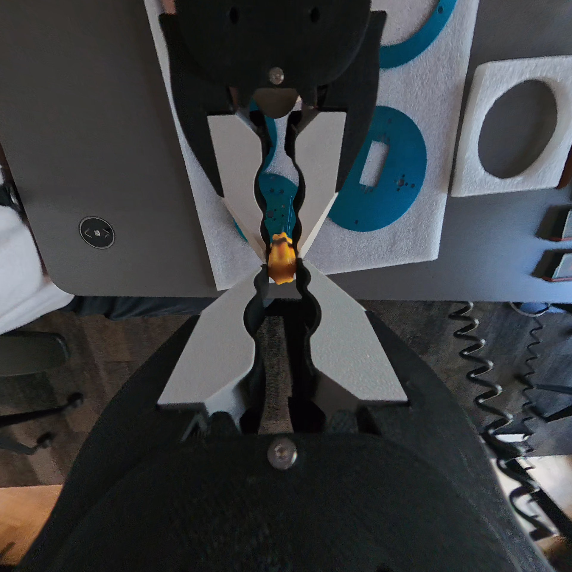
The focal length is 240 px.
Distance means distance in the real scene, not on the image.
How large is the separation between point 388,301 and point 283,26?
118.3 cm

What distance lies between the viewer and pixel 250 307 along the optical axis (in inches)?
3.91

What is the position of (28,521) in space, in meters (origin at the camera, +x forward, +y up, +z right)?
(1.650, -1.621, -1.773)

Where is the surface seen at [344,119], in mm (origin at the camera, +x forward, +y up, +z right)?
(117, 81, 28)

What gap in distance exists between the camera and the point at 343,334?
85 mm

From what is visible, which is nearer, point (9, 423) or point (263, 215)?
point (263, 215)

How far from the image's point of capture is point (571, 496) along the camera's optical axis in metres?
2.133

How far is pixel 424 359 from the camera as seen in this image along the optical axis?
1.320 m

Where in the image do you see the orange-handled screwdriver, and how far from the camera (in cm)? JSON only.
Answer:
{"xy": [281, 261], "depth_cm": 13.5}

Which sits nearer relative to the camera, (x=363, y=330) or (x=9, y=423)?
(x=363, y=330)

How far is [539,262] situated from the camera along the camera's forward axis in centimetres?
32.5

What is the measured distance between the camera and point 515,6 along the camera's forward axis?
8.36 inches

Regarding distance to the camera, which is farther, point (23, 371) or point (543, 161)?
point (23, 371)

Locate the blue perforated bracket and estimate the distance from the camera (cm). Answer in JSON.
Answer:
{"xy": [277, 204], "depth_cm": 25.9}

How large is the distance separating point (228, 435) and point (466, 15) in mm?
357

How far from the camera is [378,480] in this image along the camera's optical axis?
0.046 metres

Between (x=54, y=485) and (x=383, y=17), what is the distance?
2477 mm

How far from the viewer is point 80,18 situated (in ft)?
0.630

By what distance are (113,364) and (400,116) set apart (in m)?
1.454
